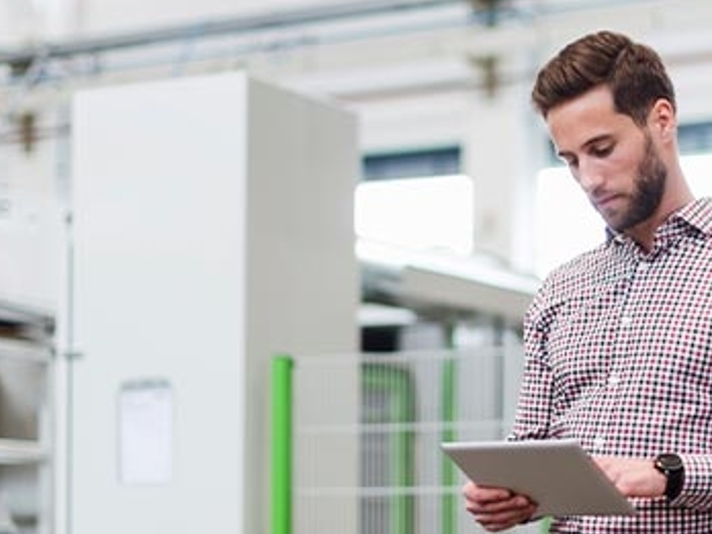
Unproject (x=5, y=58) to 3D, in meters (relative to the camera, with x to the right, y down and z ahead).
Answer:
(-1.94, -1.15, 10.94)

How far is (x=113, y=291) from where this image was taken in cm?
553

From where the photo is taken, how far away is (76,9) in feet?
37.2

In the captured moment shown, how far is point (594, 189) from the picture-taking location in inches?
82.7

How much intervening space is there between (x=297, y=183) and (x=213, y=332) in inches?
21.5

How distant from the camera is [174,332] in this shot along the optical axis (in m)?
5.42

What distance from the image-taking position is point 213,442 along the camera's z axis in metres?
5.32

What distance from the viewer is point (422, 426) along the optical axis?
5301mm

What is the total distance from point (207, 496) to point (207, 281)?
23.2 inches

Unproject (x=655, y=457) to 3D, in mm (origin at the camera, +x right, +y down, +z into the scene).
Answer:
(300, 190, 1936)

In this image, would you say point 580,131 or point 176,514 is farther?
point 176,514

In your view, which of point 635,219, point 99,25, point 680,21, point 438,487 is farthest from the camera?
point 99,25

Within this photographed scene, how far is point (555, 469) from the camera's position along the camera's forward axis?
5.92 ft

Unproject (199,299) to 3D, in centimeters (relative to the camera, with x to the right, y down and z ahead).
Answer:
(-43, 9, 539)

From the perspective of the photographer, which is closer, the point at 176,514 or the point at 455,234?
the point at 176,514

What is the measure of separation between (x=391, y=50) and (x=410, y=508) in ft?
16.3

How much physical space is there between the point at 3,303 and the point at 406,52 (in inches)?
168

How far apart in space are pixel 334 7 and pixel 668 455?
27.2 feet

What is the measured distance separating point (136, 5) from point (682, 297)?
30.7 feet

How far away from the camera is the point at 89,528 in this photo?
543 cm

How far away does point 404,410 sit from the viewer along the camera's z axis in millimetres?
5772

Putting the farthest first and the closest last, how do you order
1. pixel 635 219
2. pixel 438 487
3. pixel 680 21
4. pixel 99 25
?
pixel 99 25
pixel 680 21
pixel 438 487
pixel 635 219

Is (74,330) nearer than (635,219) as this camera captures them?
No
